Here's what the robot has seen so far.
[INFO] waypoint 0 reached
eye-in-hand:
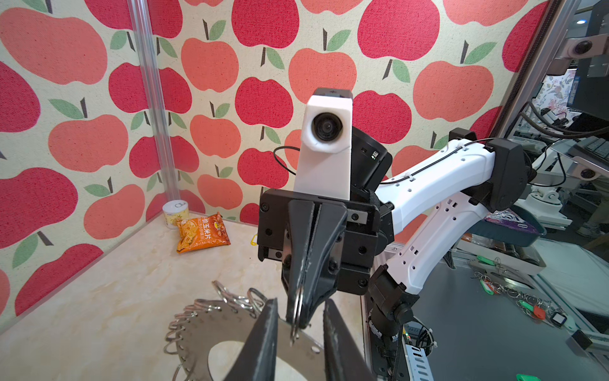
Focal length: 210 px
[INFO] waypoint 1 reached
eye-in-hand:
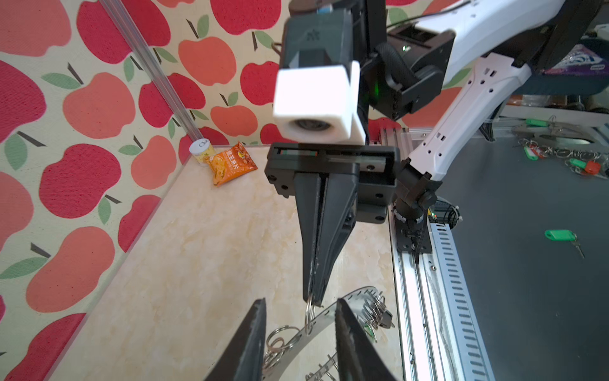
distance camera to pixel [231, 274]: 516 millimetres
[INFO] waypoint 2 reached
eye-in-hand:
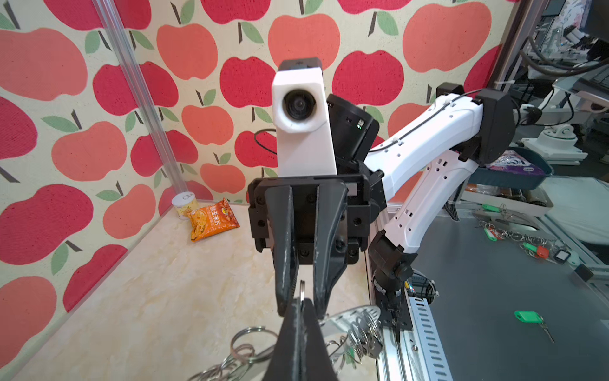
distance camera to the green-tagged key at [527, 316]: 451 millimetres
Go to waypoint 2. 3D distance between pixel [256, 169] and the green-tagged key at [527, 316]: 796 millimetres
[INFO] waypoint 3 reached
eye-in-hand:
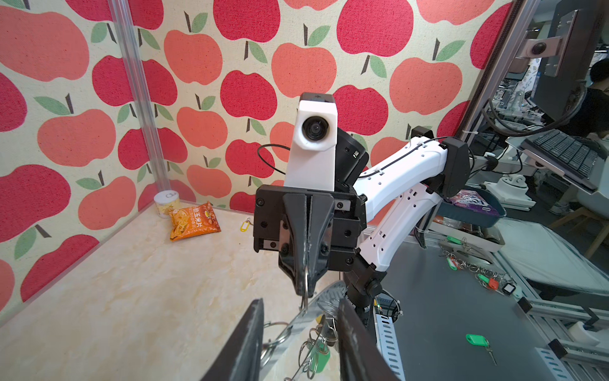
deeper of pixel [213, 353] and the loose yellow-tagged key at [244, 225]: the loose yellow-tagged key at [244, 225]
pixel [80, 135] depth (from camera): 581 millimetres
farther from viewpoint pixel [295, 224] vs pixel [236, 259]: pixel [236, 259]
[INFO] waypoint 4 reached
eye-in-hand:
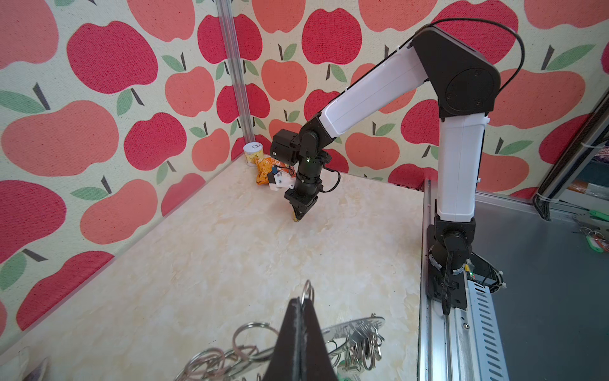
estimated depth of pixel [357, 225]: 596 millimetres
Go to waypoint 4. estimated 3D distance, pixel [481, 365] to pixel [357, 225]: 330 millimetres
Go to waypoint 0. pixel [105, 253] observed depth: 624 millimetres
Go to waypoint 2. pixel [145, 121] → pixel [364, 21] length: 740 millimetres
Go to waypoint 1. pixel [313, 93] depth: 88 millimetres
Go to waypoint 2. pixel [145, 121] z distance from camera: 733 millimetres
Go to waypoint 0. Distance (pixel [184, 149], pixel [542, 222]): 1554 millimetres
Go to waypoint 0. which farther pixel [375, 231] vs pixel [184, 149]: pixel [184, 149]
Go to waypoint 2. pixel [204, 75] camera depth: 648 millimetres
